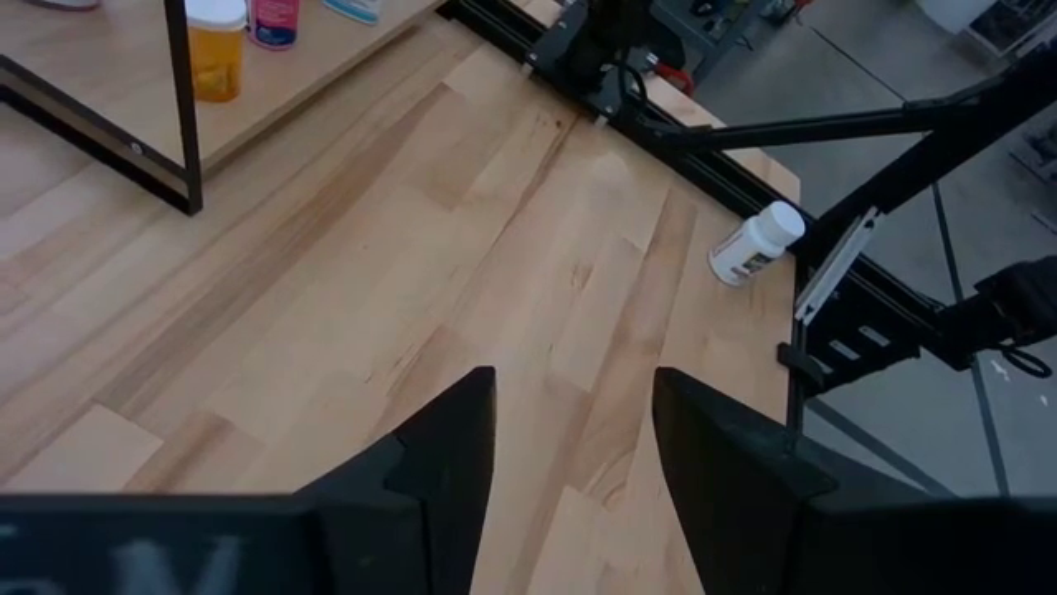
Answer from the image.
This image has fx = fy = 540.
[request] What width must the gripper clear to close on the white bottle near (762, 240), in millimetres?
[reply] Looks like 46 mm.
